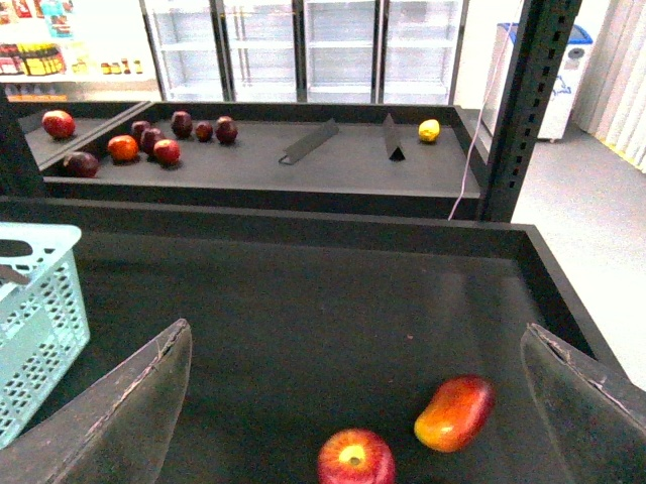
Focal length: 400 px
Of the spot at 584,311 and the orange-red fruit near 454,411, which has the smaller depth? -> orange-red fruit near 454,411
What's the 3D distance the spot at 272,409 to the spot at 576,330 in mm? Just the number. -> 436
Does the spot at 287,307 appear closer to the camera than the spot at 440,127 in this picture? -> yes
